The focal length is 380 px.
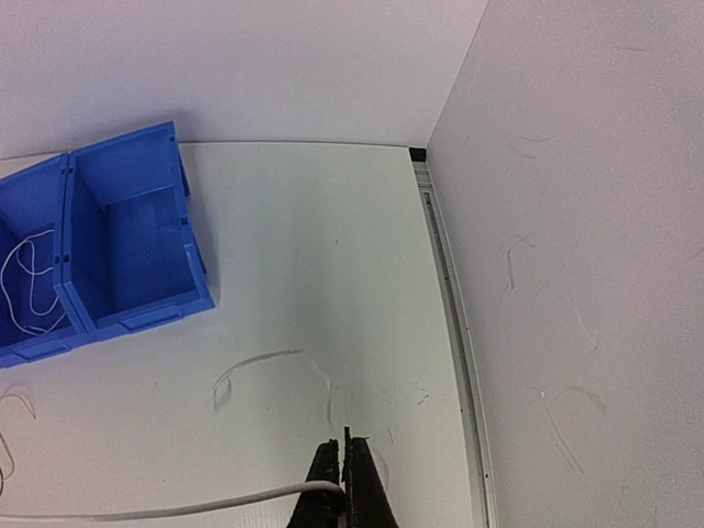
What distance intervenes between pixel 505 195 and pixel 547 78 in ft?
0.483

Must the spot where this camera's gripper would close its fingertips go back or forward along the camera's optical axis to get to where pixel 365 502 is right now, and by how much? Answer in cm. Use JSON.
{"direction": "back", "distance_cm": 3.0}

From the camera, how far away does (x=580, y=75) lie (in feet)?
0.885

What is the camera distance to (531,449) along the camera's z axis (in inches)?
13.55

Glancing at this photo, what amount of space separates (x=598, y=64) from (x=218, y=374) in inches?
19.73

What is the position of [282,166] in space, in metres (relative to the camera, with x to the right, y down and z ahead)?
(-0.097, -0.153, 0.571)

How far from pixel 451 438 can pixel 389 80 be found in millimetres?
497

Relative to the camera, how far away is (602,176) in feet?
0.862

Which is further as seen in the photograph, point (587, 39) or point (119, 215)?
point (119, 215)

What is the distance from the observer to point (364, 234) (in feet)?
1.740

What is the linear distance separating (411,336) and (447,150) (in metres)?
0.298

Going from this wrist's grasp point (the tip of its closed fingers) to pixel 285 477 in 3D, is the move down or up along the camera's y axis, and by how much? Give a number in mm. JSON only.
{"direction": "down", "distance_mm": 180}

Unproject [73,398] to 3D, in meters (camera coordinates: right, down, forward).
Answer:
(-0.330, 0.163, 0.359)

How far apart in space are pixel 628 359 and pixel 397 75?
47.0cm

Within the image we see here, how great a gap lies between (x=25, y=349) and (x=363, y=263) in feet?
1.477

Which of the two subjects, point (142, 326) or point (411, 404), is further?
point (411, 404)

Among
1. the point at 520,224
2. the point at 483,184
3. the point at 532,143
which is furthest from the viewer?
the point at 483,184

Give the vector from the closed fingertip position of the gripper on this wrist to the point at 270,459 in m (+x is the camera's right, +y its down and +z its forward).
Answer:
(-0.081, 0.161, 0.278)

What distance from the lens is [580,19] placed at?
0.251m

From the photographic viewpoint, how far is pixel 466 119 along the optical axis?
1.617 feet

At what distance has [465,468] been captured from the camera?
394mm

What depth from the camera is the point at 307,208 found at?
21.22 inches

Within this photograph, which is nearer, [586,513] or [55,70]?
[586,513]

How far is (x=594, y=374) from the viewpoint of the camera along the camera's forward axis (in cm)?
27.0

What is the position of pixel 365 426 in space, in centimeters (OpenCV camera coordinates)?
(2.4, 18.4, 40.5)

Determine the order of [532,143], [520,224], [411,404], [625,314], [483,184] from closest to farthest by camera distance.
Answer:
[625,314] < [532,143] < [520,224] < [411,404] < [483,184]

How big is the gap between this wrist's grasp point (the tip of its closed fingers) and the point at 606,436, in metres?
0.286
